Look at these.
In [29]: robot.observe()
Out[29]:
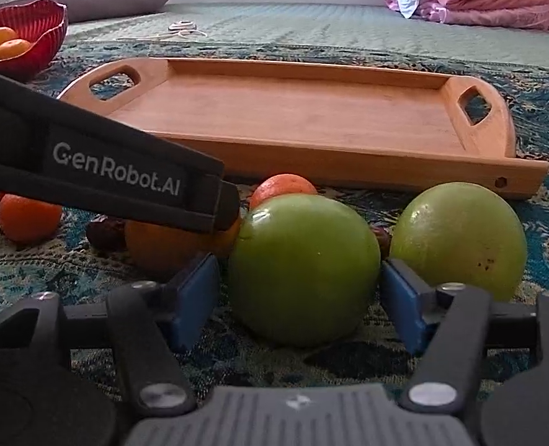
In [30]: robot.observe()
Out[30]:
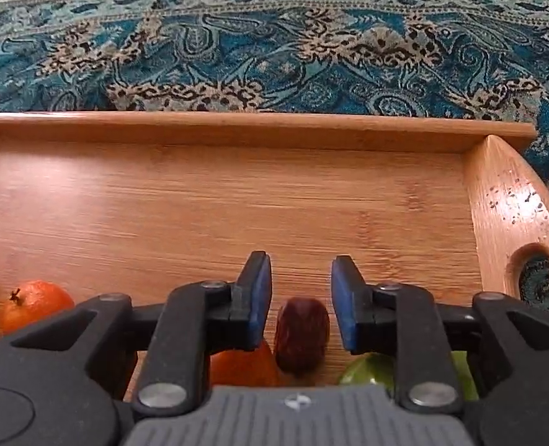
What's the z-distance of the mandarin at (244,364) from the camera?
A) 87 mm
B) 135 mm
B
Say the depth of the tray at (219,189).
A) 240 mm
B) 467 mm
A
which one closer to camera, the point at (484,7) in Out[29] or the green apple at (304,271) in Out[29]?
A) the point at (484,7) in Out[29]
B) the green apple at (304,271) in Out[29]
B
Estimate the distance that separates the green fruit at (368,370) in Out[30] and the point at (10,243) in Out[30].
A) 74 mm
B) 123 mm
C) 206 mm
C
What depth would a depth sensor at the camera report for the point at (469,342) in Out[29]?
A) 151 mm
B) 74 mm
B
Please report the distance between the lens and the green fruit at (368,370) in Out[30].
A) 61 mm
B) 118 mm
B
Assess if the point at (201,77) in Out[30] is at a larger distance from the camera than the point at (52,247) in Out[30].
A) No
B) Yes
B
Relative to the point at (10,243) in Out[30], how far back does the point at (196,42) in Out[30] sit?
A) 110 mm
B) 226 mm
A
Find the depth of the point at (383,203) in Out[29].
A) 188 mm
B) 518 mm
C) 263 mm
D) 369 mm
C
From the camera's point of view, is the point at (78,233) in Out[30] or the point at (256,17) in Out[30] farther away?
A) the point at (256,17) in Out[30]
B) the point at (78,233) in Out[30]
A
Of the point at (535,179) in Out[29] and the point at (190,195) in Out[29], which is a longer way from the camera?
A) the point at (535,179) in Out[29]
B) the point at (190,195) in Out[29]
A
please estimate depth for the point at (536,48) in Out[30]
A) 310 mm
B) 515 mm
A
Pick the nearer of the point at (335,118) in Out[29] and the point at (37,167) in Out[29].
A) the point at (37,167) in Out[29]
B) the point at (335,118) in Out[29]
A
